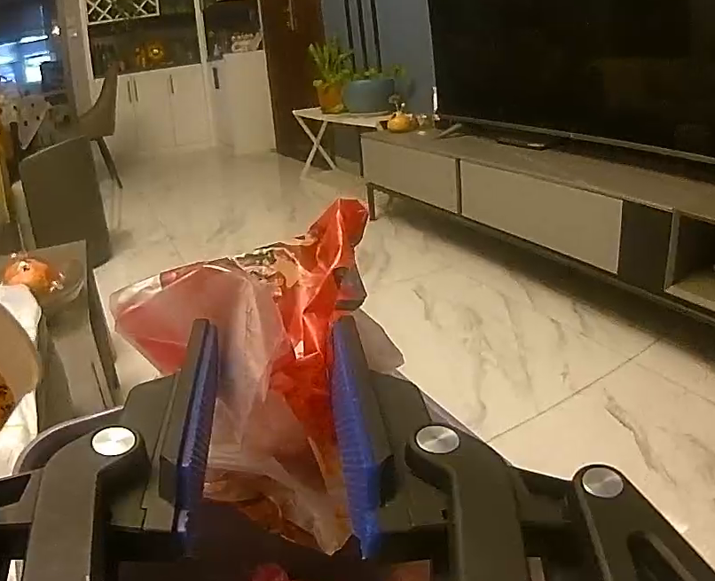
In the depth comparison of pixel (472,482) and pixel (547,267), the closer one is pixel (472,482).
In camera coordinates, pixel (543,119) has a depth of 1.7 m.
Seen from the camera, pixel (73,149) lies at a depth of 1.8 m.
Seen from the camera, pixel (145,14) lies at a depth of 4.1 m.
Comparing pixel (483,284) with pixel (208,326), the nearer to the camera is pixel (208,326).
Taking depth into account, pixel (208,326) and pixel (73,149) are 2.1 m apart.
